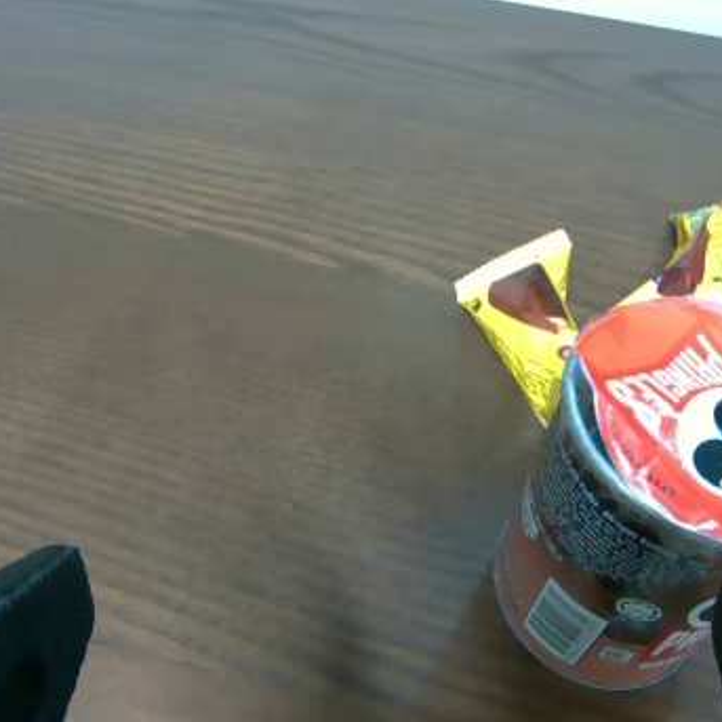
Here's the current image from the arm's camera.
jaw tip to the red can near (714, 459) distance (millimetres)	86
